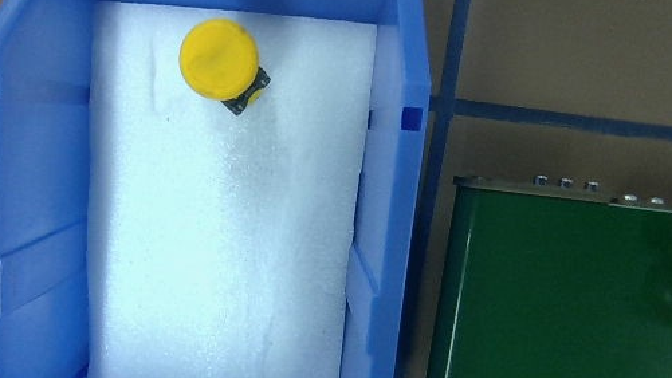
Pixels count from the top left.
Q: width check, the yellow button vs 1 inch: is it wider
(yes/no)
A: yes
Q: Need depth of the yellow button from the camera. Measure in inches.
A: 12 inches
